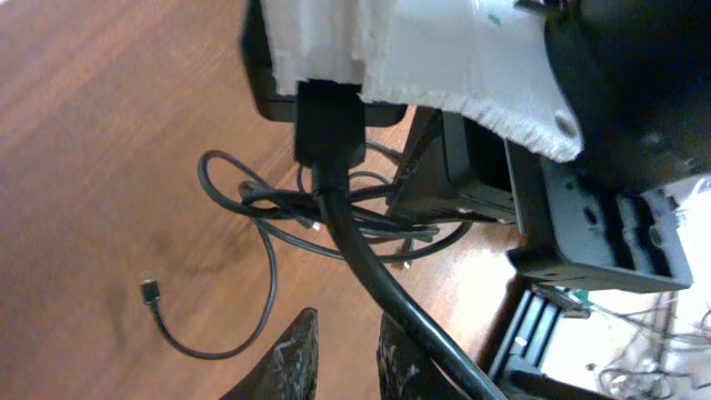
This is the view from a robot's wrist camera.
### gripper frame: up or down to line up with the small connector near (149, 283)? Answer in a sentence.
For pointing at the small connector near (149, 283), the required vertical shift in the end effector's frame is down.

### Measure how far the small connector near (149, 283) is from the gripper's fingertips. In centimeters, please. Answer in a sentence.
The Euclidean distance from the gripper fingertips to the small connector near (149, 283) is 37.7 cm.

